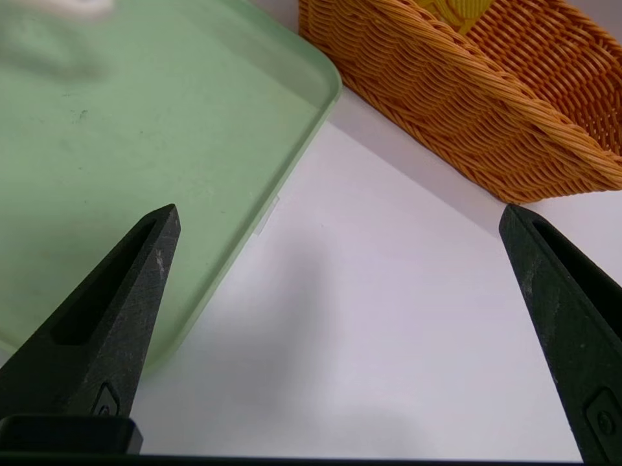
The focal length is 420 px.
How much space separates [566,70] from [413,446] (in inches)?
13.83

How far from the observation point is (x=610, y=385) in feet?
0.238

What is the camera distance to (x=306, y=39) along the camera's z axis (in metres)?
0.311

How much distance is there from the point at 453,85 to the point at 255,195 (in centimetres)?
14.6

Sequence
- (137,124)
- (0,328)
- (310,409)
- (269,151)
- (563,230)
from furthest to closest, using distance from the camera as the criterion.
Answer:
1. (563,230)
2. (269,151)
3. (137,124)
4. (310,409)
5. (0,328)

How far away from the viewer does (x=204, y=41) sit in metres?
0.280

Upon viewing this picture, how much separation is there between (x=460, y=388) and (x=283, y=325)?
109 mm

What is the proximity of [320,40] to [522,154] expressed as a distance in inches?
6.34

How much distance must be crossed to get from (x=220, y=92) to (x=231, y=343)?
158mm

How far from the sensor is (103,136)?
21.5cm

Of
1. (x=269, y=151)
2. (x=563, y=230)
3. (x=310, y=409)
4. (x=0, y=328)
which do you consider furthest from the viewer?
(x=563, y=230)

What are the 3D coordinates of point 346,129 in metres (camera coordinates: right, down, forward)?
(0.025, -0.074, 0.301)

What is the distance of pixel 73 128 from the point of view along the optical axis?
211mm

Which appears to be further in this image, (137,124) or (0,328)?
(137,124)

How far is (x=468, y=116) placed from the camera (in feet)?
0.931

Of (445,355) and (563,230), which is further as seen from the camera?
(563,230)

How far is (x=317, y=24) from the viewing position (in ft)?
0.954

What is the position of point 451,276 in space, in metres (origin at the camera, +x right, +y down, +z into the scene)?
(0.091, 0.028, 0.273)

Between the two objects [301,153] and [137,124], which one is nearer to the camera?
[137,124]

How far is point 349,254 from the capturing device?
0.247 m

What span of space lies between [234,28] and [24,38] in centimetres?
13.3

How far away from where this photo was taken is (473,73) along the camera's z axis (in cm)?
24.2

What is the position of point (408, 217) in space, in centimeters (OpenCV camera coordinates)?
(6.5, -1.1, 28.3)
